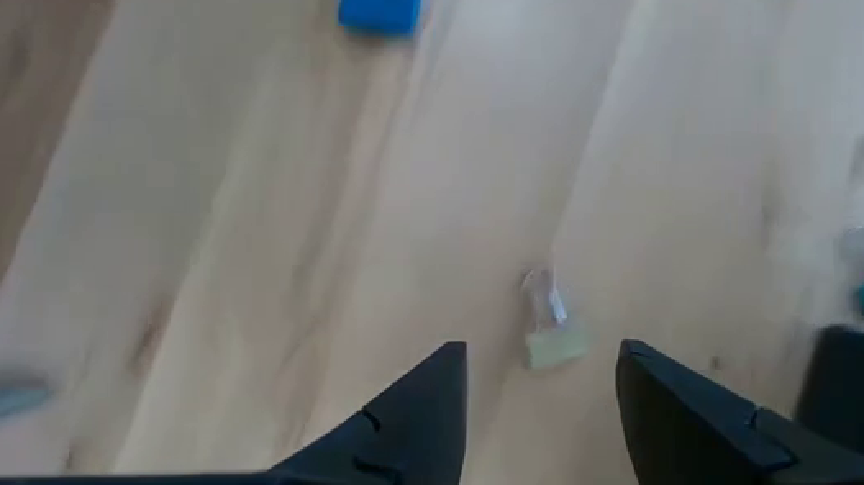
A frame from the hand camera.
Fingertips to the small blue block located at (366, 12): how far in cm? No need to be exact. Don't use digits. ten centimetres
